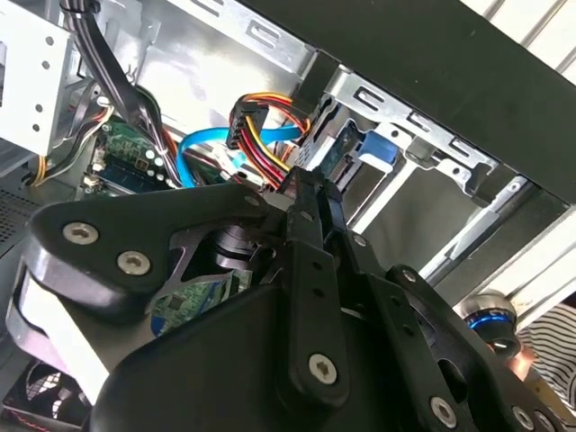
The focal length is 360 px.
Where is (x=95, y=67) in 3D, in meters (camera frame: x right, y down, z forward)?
(-0.097, -0.075, 0.180)

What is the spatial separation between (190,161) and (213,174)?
21 millimetres

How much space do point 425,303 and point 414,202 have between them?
0.17 meters

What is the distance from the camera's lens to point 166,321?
444 millimetres

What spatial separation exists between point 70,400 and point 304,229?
0.34 m

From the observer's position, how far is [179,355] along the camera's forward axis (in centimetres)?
6.1

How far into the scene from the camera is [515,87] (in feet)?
0.43

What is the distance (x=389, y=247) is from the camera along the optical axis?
0.900 ft

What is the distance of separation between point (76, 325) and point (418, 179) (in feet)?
0.84

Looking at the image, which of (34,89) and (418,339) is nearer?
(418,339)

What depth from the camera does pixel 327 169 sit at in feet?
0.60

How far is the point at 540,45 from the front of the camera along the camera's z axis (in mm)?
283

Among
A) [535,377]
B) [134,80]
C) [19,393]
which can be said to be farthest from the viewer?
[535,377]

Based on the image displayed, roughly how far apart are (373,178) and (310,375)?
13.0 centimetres

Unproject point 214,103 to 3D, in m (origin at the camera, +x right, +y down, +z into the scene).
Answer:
(-0.063, -0.098, 0.313)

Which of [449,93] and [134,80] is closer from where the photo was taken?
[449,93]

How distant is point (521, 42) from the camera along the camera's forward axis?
282mm

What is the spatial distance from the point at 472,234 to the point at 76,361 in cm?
16.9

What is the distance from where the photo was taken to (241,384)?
6.2 centimetres

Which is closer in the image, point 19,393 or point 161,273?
point 161,273

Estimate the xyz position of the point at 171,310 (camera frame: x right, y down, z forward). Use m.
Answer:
(-0.139, 0.116, 0.433)

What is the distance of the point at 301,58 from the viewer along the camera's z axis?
133 mm

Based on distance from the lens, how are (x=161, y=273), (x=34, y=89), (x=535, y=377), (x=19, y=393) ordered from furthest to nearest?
(x=535, y=377) → (x=19, y=393) → (x=34, y=89) → (x=161, y=273)
